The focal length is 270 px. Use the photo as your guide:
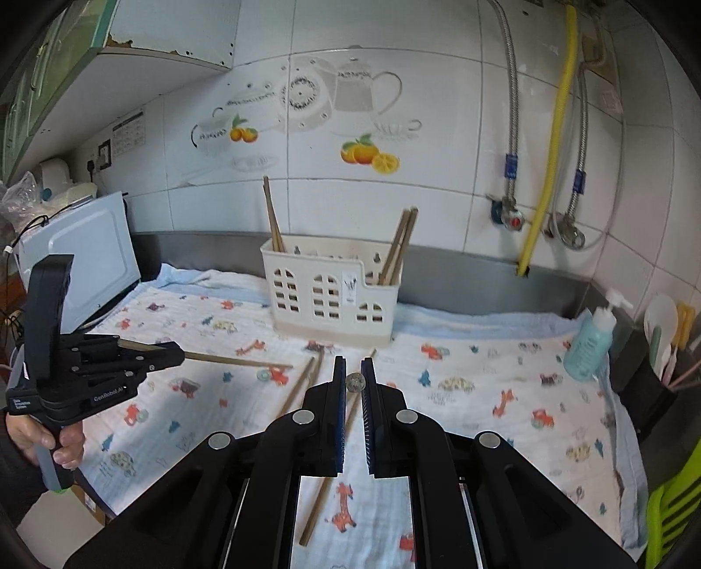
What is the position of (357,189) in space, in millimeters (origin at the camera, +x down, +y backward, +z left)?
(-189, -443, -14)

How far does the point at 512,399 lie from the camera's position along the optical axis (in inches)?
12.07

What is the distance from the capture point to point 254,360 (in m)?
0.37

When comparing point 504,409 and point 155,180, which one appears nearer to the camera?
point 504,409

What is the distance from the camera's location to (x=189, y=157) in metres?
0.46

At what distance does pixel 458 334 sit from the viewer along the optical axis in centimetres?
43.1

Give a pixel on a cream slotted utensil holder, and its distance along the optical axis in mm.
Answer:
(329, 293), 366 mm

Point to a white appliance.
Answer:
(88, 258)

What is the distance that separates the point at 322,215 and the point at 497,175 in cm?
32.4

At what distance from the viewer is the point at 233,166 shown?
1.495ft

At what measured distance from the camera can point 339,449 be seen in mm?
69

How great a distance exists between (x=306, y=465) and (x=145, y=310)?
57.7 cm

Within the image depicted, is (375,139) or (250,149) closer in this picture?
(375,139)

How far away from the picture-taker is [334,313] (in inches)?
15.10

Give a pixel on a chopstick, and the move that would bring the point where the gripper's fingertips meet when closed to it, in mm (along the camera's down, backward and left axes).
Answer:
[241,362], offset (58, -234, 159)

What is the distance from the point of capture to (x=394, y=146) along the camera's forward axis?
0.39m

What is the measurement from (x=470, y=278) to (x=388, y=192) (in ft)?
0.70

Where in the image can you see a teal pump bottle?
(589, 345)

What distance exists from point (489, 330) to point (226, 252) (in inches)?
21.52

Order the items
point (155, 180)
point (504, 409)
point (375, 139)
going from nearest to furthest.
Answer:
1. point (504, 409)
2. point (375, 139)
3. point (155, 180)

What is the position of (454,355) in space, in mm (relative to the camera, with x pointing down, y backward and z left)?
(89, -390, -162)
